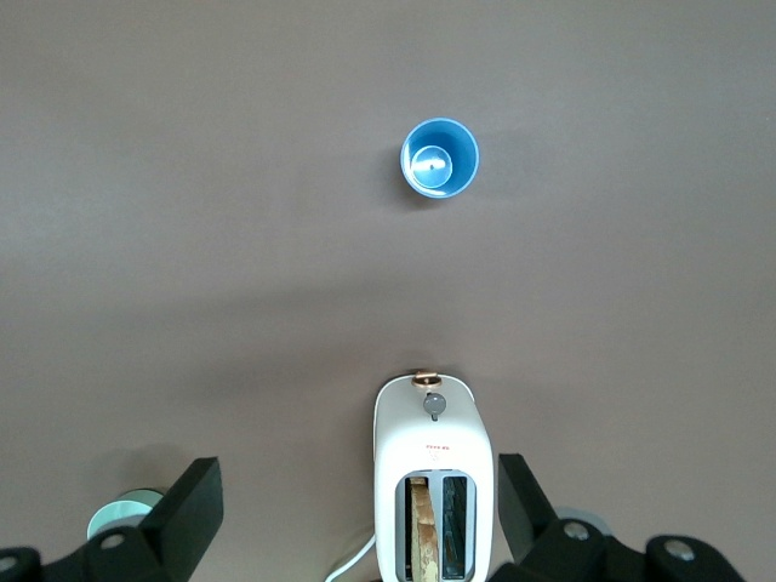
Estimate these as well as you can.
- Tell me whether the white toaster located at x=433, y=486 sits left of the fingers.
[a] Yes [b] No
- b
- Teleop check — nudging the hand 0.43 m forward, would it still be short of the white toaster located at x=433, y=486?
[a] No [b] Yes
- a
- vertical offset, wrist-cam image, gripper line to the white toaster located at x=433, y=486
[a] 0.191 m up [b] 0.191 m down
- b
